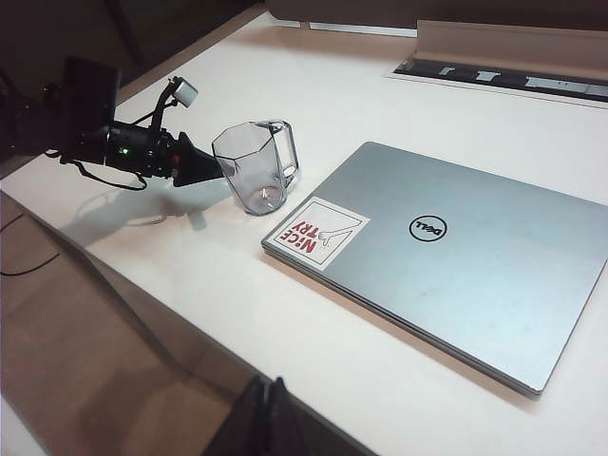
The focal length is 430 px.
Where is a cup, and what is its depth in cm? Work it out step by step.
Pixel: (255, 171)
Edge pixels: (243, 123), (283, 203)
Span in the image = √((283 - 243)² + (203 - 123)²) = 89 px
Actual span ≈ 11.8 cm
Depth = focal length × actual span / span in the image = 430 × 11.8 / 89 = 57.0 cm
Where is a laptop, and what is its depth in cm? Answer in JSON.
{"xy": [456, 267], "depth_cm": 43.4}
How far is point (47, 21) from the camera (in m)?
2.43
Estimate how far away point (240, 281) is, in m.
0.51
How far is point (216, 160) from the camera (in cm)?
57.6
